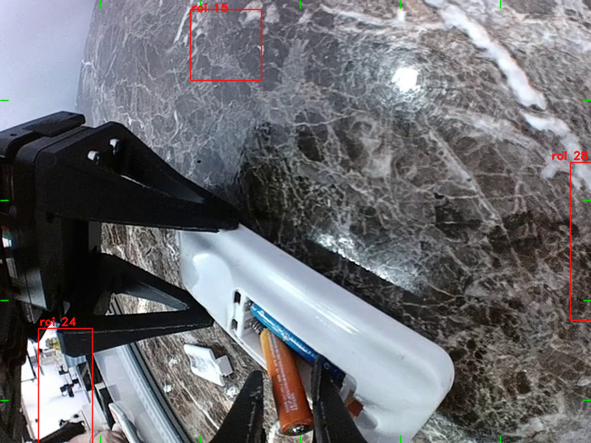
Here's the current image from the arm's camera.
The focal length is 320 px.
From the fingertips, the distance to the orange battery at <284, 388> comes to 3 mm.
